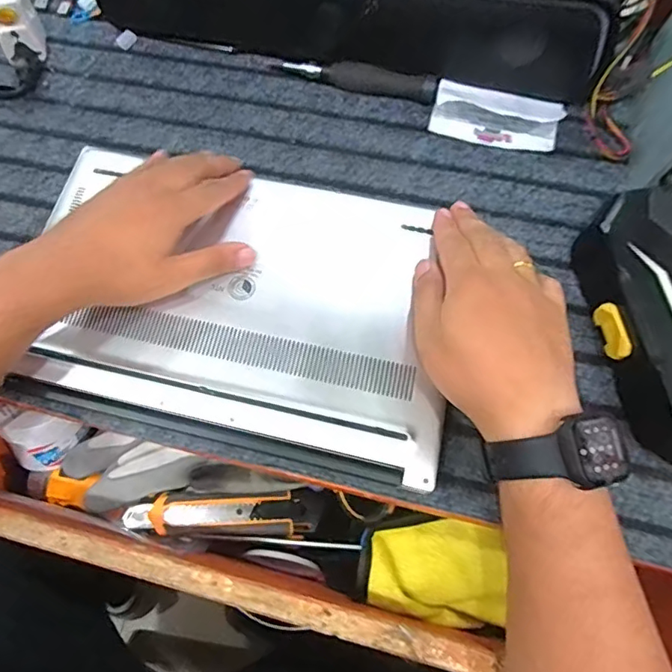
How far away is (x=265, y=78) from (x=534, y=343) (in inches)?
13.23

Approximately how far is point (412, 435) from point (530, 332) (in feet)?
0.308

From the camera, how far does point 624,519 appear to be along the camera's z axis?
0.359 metres

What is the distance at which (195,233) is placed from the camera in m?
0.389

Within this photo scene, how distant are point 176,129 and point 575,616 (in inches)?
17.60

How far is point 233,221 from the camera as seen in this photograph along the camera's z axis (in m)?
0.399

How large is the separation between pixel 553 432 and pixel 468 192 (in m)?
0.226

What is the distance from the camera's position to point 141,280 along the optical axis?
0.327m

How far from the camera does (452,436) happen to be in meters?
0.368

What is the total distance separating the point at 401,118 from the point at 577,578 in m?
0.369

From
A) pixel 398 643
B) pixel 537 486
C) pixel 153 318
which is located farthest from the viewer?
pixel 153 318

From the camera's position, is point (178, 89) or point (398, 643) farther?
point (178, 89)

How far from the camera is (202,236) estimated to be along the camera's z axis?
39.1 centimetres

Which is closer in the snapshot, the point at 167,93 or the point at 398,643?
the point at 398,643

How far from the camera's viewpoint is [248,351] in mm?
362

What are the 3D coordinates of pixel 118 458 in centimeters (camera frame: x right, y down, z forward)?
(-19.3, 10.8, 43.6)

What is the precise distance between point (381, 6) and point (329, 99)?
7.7 cm

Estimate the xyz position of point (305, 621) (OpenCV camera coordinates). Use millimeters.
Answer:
(-20, 177, 320)

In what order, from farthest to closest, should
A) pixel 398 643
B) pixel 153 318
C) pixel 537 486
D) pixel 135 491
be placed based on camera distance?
pixel 135 491 > pixel 153 318 > pixel 398 643 > pixel 537 486

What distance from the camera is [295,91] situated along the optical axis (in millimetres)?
474

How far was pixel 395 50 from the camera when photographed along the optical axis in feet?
1.510

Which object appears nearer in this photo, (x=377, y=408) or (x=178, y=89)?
(x=377, y=408)

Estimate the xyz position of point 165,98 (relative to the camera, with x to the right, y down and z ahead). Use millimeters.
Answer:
(-154, -212, 459)
